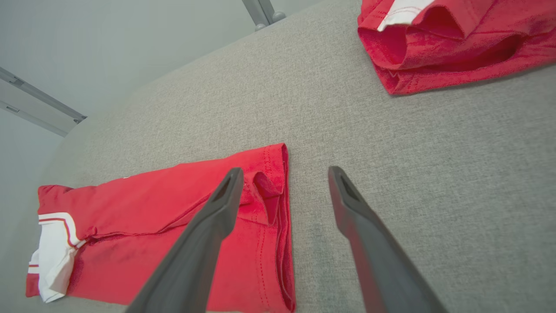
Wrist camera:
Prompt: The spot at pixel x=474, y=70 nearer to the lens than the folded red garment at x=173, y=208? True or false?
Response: True

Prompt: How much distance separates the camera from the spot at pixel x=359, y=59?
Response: 21.9 centimeters

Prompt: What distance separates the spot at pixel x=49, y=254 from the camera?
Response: 29.8 centimeters

